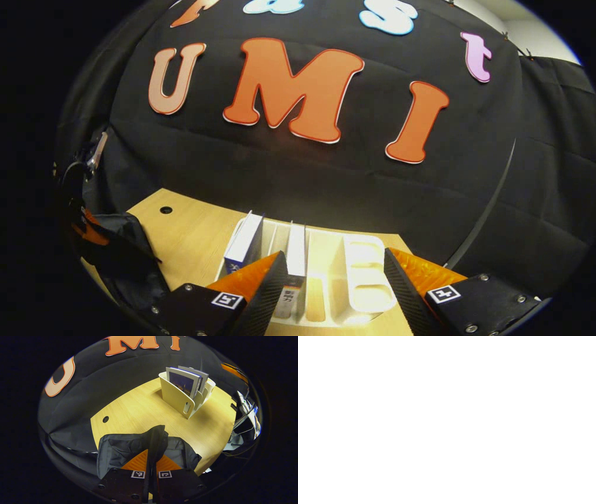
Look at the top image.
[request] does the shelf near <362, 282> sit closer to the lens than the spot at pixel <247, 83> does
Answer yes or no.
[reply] Yes.
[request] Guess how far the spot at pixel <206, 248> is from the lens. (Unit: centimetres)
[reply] Around 48.4 cm.
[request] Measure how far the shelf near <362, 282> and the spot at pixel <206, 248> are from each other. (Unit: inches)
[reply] Around 17.9 in.
